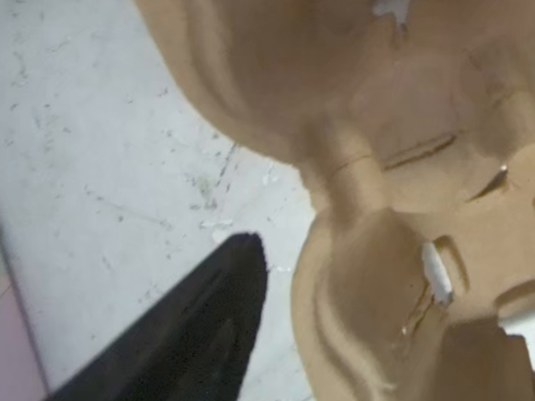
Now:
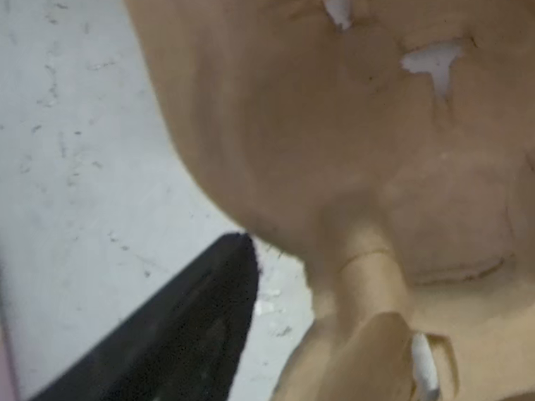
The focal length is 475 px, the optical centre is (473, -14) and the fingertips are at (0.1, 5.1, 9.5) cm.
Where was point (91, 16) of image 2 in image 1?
[45, 5]
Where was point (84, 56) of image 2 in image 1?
[43, 40]
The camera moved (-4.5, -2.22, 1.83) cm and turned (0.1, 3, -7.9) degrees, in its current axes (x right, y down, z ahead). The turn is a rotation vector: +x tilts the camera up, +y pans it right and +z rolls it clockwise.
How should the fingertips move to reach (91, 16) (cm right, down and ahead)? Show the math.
Match in image 1: (45, 5)
Lens distortion: small
With the camera's turn undone = (45, 5) rotated by (-0.1, -3, 7.9) degrees = (-1, -57)
Disparity in x = -1 - 91 = -92 px
Pixels from centre = -1 - 473 = -474 px
Depth = (focal length × move right - pixels from centre × move ahead) / disparity = (475 × (-4.5) - (-474) × 1.83) / (-92) = (-2137.5 - (-867.42)) / (-92) = -1270.08 / (-92) = 13.8 cm
Right of the camera = (x - centre x) × depth / focal length = (91 - 473) × 13.8 / 475 = -11.1 cm
Down from the camera = (y - centre y) × depth / focal length = (16 - (-14)) × 13.8 / 475 = 0.9 cm
From the fingertips = (right, down, depth) - fingertips = (-11.1, 0.9, 13.8) - (0.1, 5.1, 9.5) = (-11.2, -4.2, 4.3) cm
If I closed now, would that point be between the fingertips? no
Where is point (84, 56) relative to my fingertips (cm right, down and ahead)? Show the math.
Match in image 1: (43, 40)
Lens distortion: small
With the camera's turn undone = (43, 40) rotated by (-0.1, -3, 7.9) degrees = (-8, -21)
Disparity in x = -8 - 84 = -92 px
Pixels from centre = -8 - 473 = -481 px
Depth = (focal length × move right - pixels from centre × move ahead) / disparity = (475 × (-4.5) - (-481) × 1.83) / (-92) = (-2137.5 - (-880.23)) / (-92) = -1257.27 / (-92) = 13.7 cm
Right of the camera = (x - centre x) × depth / focal length = (84 - 473) × 13.7 / 475 = -11.2 cm
Down from the camera = (y - centre y) × depth / focal length = (56 - (-14)) × 13.7 / 475 = 2.0 cm
From the fingertips = (right, down, depth) - fingertips = (-11.2, 2.0, 13.7) - (0.1, 5.1, 9.5) = (-11.3, -3.1, 4.2) cm
If I closed now, would that point be between the fingertips? no
